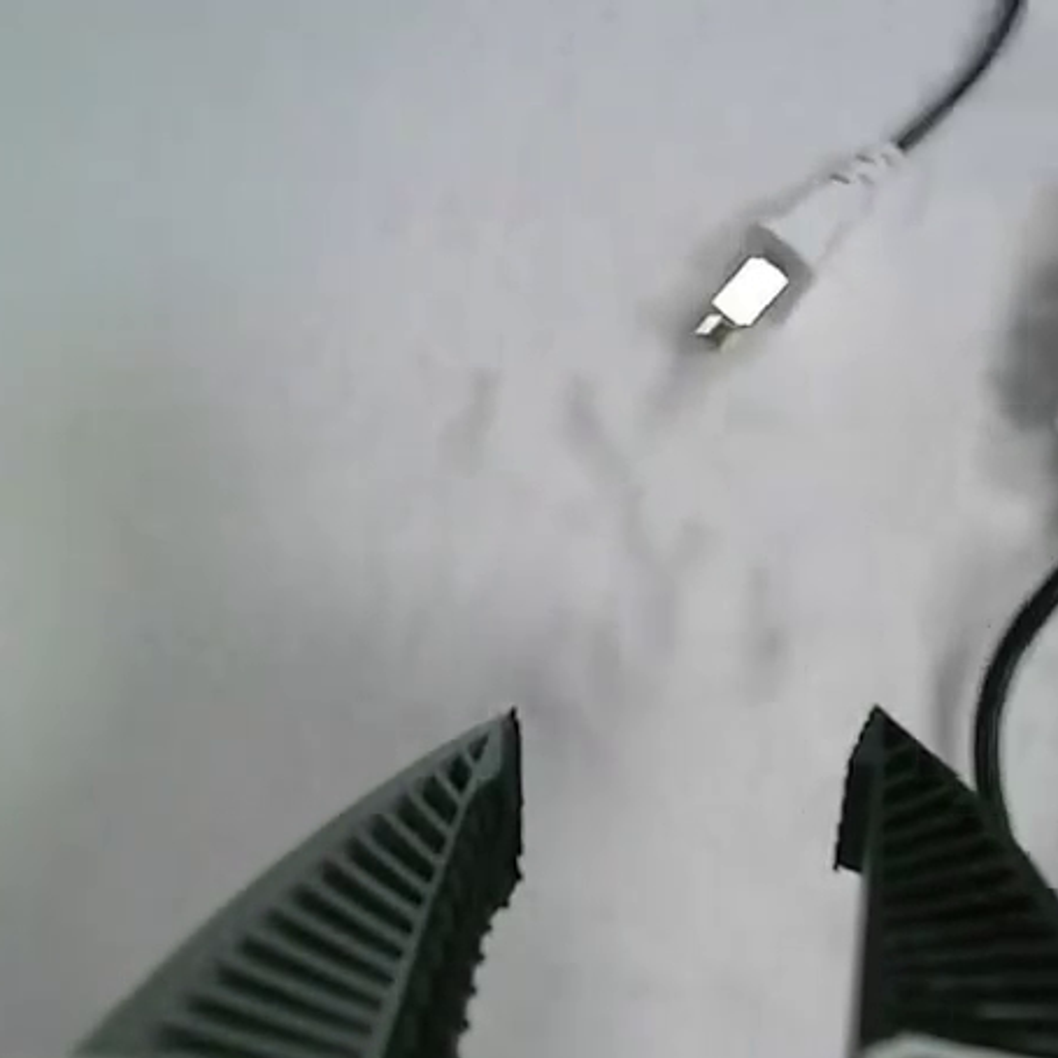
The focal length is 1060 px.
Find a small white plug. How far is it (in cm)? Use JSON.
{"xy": [796, 240], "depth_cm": 16.0}
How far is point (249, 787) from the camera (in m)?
0.17
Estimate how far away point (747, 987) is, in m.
0.15
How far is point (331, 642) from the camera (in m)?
0.17
